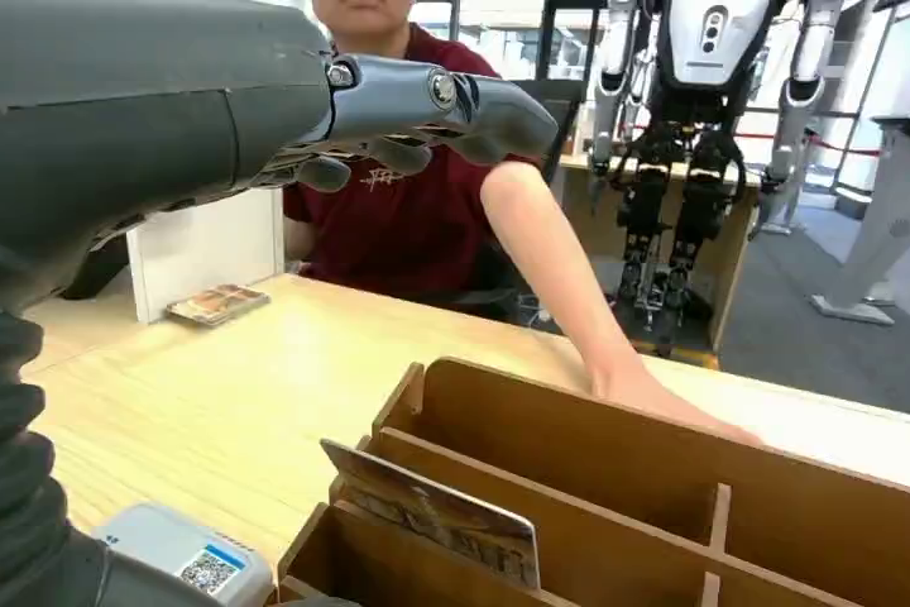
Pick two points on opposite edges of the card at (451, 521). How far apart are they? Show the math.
Actual span ~ 5.2 cm
Edge pixels: (337, 472), (537, 559)
Span in the image = sqrt((537 - 337)**2 + (559 - 472)**2) = 218 px
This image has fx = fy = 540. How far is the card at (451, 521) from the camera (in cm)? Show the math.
Distance from the camera = focal length * actual span / span in the image = 540 * 5.2 / 218 = 12.9 cm
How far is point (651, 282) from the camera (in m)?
1.95
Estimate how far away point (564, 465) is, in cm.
16.7
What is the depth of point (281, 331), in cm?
53.6
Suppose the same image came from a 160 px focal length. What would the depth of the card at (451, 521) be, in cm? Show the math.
Distance from the camera = focal length * actual span / span in the image = 160 * 5.2 / 218 = 3.8 cm
